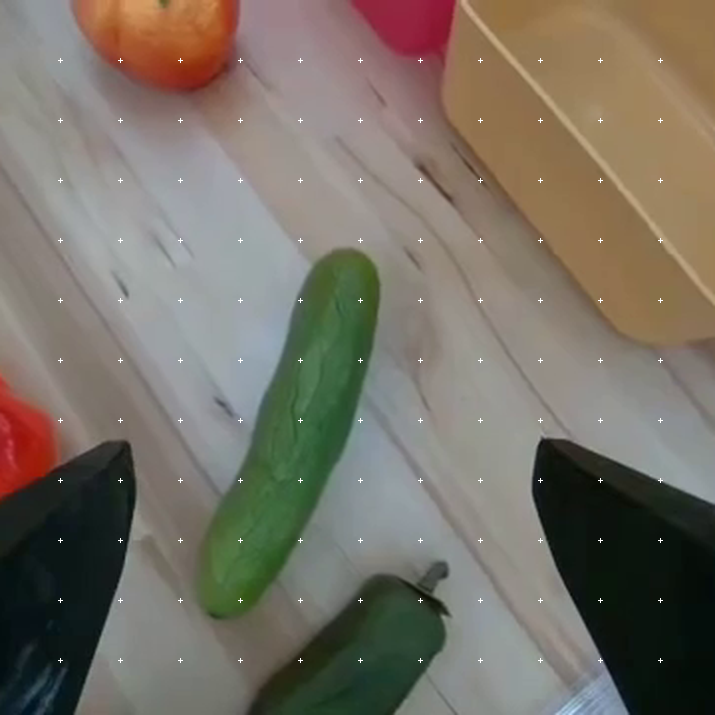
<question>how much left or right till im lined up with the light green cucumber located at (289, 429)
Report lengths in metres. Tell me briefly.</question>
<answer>Close to 0.006 m to the left.</answer>
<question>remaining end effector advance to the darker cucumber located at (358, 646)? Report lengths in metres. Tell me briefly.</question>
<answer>0.097 m forward.</answer>
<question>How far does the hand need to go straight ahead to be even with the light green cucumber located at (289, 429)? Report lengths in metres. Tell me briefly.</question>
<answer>Approximately 0.133 m.</answer>
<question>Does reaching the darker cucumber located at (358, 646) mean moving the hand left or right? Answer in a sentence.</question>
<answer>It's right for the darker cucumber located at (358, 646).</answer>
